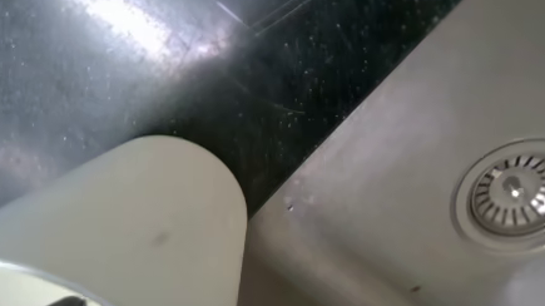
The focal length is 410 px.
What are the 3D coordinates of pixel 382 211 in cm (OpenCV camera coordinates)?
(4.2, 2.2, 15.5)

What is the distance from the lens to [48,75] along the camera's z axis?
144mm

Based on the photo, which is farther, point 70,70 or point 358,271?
point 358,271

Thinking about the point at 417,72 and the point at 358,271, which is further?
the point at 358,271

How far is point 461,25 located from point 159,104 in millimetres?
98

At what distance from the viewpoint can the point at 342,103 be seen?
0.447 ft

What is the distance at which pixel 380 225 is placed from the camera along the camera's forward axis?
0.519ft

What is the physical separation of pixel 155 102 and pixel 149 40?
0.78 inches

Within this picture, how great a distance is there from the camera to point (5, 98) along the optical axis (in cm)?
15.0

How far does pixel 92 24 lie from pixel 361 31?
0.085m

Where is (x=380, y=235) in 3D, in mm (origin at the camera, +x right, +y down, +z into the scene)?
(43, 33, 161)

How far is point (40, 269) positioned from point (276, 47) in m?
0.091

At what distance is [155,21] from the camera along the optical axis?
13.3 cm

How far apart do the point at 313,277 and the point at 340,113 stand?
2.94 inches

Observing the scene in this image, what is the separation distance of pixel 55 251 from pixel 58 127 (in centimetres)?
9.1

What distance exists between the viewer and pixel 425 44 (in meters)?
0.127

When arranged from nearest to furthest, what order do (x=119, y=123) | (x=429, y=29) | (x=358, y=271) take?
(x=429, y=29) < (x=119, y=123) < (x=358, y=271)

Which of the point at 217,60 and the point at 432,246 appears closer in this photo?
the point at 217,60

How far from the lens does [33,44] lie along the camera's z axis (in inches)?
5.47

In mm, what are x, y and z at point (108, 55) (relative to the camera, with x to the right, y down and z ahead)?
(-54, -32, 138)

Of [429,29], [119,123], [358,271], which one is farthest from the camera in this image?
[358,271]

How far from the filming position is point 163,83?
140 millimetres

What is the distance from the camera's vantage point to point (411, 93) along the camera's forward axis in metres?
0.131
